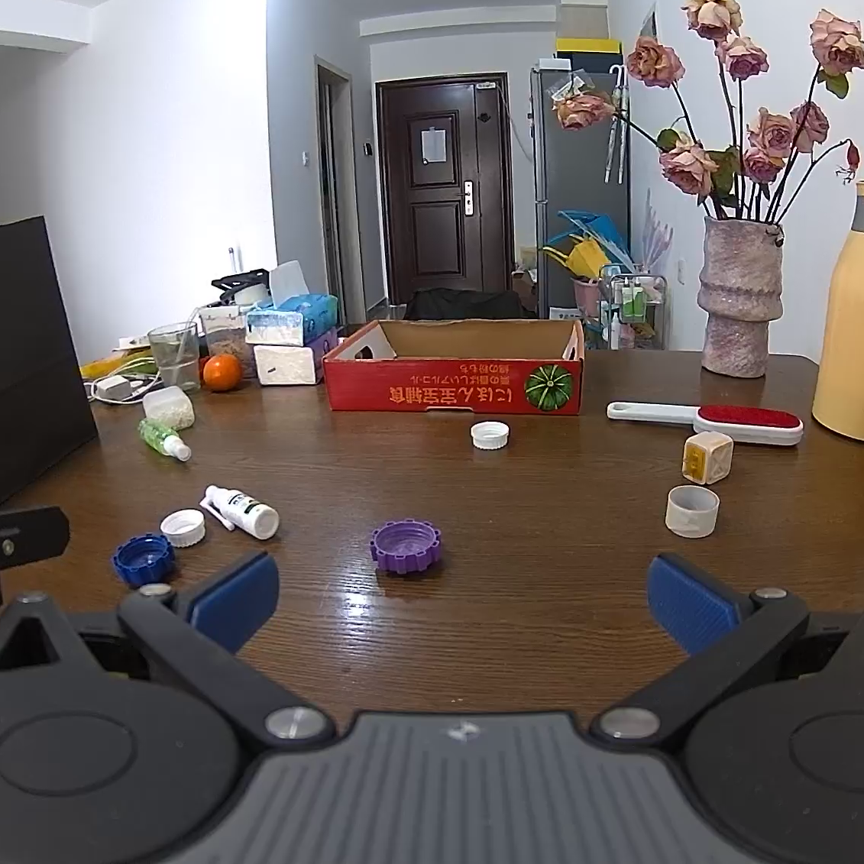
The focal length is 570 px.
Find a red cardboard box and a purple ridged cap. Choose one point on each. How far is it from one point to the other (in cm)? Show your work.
Red cardboard box: pixel (508, 365), depth ≈ 67.3 cm
Purple ridged cap: pixel (406, 545), depth ≈ 43.4 cm
Gap across the image ≈ 18.9 cm
Depth gap = 67.3 − 43.4 = 23.9 cm
Total distance = √(gap across the image² + depth gap²) = √(18.9² + 23.9²) = 30.5 cm
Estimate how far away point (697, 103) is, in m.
1.58
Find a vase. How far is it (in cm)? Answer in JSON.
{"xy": [741, 272], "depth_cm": 73.1}
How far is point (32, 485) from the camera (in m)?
0.56
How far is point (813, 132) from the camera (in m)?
0.58
